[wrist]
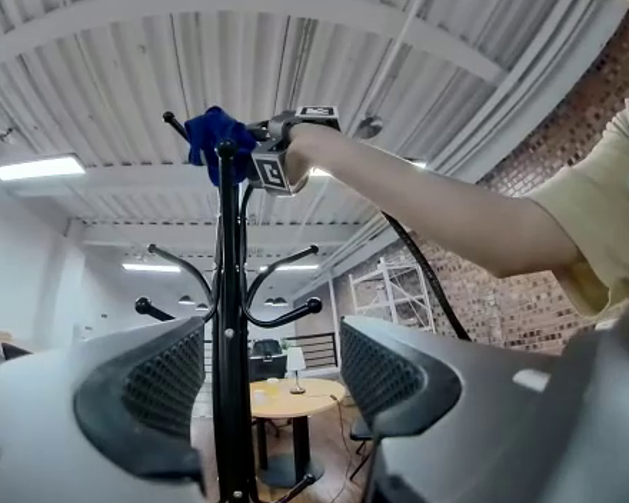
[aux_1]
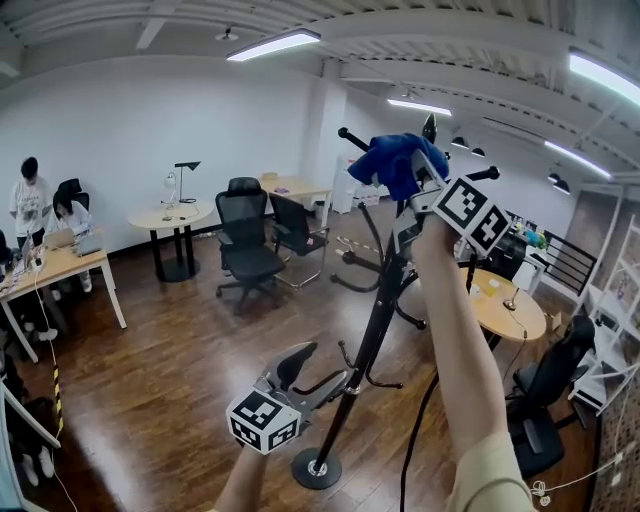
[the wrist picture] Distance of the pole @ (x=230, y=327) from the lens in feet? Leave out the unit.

0.9

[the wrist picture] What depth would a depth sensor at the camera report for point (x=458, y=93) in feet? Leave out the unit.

5.2

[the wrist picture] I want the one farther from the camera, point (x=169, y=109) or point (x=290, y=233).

point (x=290, y=233)

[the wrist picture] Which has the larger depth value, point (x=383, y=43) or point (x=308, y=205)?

point (x=308, y=205)

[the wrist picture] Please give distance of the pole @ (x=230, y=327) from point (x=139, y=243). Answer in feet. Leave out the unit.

12.4

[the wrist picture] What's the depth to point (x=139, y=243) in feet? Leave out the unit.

9.4

